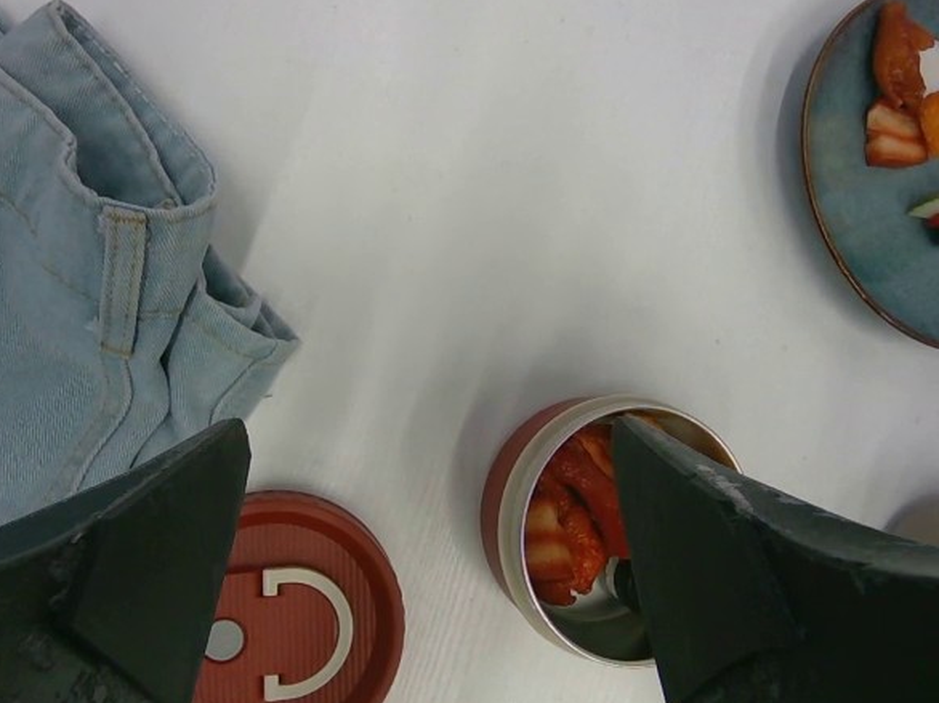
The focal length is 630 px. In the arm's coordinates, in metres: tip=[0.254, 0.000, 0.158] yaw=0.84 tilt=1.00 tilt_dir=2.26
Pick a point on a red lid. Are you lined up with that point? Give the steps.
Red lid: pixel (306, 636)
Where the gripper would land if lowered vertically: (361, 424)
Gap right in the picture ≈ -0.025 m
Gap up in the picture ≈ -0.088 m
Picture right, in the arm's axes = (cos(yaw), sin(yaw)) = (cos(0.84), sin(0.84)) = (0.667, 0.745)
Picture up, in the arm's axes = (-sin(yaw), cos(yaw)) = (-0.745, 0.667)
Move = gap right · picture right + gap up · picture up = -0.025 · (0.667, 0.745) + (-0.088) · (-0.745, 0.667) = (0.049, -0.077) m
New position = tip + move = (0.254, 0.000) + (0.049, -0.077) = (0.303, -0.077) m
Length of the move = √(0.049² + (-0.077)²) = 0.091 m
Lined up (within 0.02 m)? 0.091 ≥ 0.02, so no
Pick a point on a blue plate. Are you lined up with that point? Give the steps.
Blue plate: pixel (883, 249)
Where the gripper would land if lowered vertically: (361, 424)
Gap right in the picture ≈ 0.296 m
Gap up in the picture ≈ 0.094 m
Picture right, in the arm's axes = (cos(yaw), sin(yaw)) = (cos(0.84), sin(0.84)) = (0.667, 0.745)
Picture up, in the arm's axes = (-sin(yaw), cos(yaw)) = (-0.745, 0.667)
Move = gap right · picture right + gap up · picture up = 0.296 · (0.667, 0.745) + 0.094 · (-0.745, 0.667) = (0.127, 0.283) m
New position = tip + move = (0.254, 0.000) + (0.127, 0.283) = (0.381, 0.283) m
Length of the move = √(0.127² + 0.283²) = 0.310 m
Lined up (within 0.02 m)? 0.310 ≥ 0.02, so no
